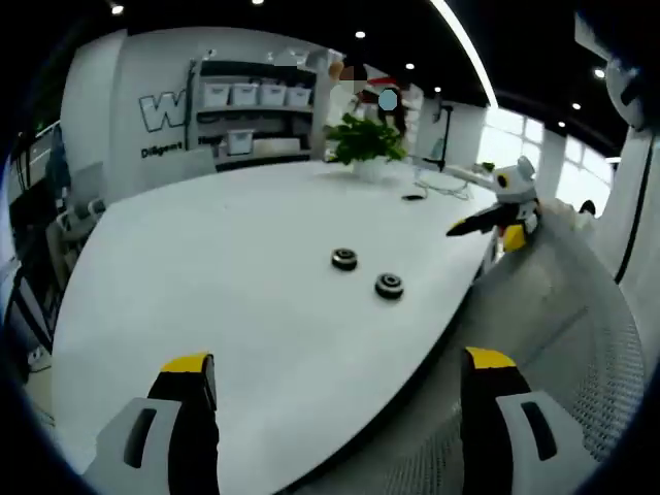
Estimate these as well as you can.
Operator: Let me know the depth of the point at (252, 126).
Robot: Roughly 2.015 m
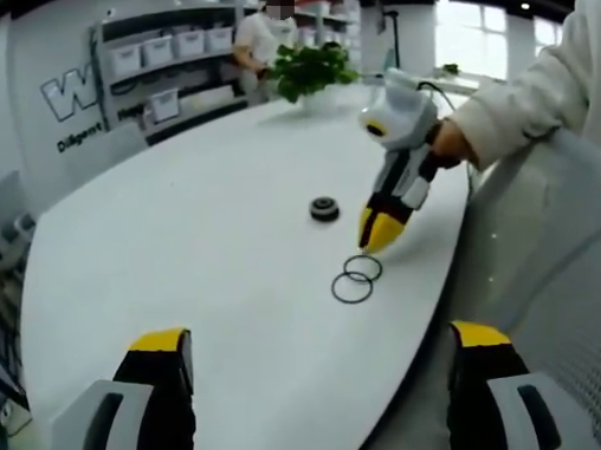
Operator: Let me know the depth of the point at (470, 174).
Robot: Roughly 0.432 m
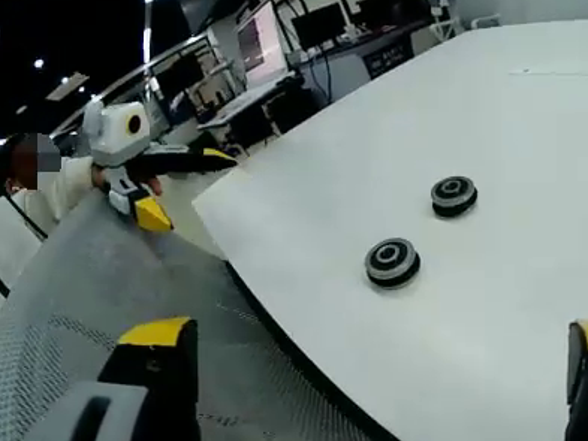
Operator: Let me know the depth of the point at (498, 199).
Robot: Roughly 0.242 m
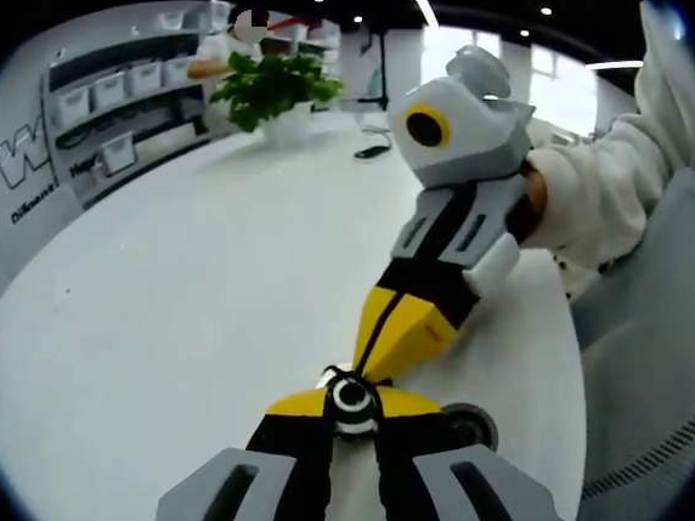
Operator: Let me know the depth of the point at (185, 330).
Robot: Roughly 0.174 m
